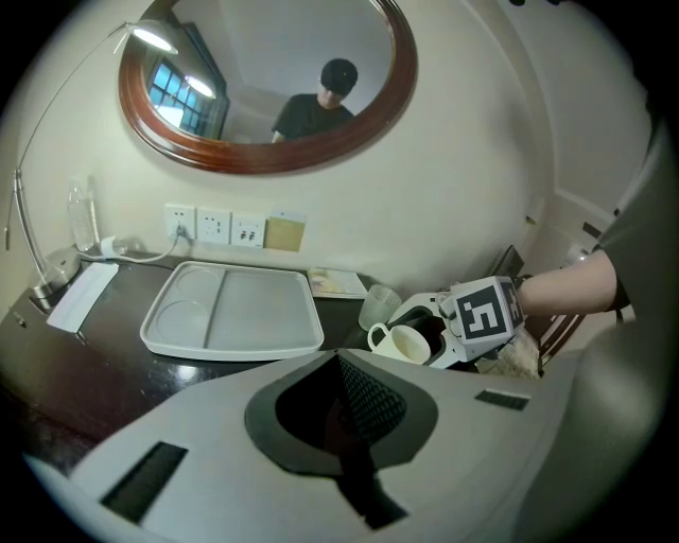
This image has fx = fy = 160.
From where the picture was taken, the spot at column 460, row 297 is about 161 millimeters away.
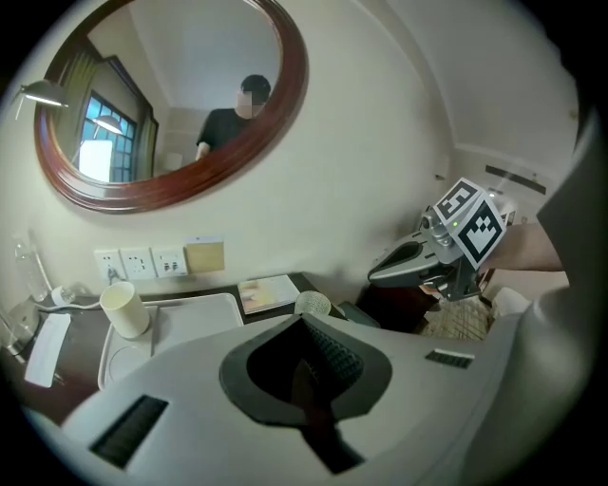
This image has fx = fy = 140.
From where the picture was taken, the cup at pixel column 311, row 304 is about 333 millimeters away.
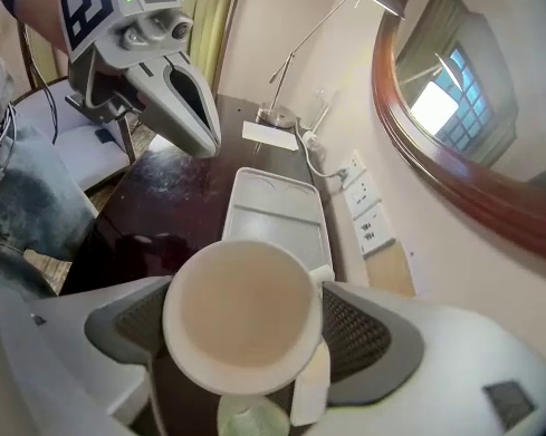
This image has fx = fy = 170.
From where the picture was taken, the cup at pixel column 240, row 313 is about 101 millimeters away.
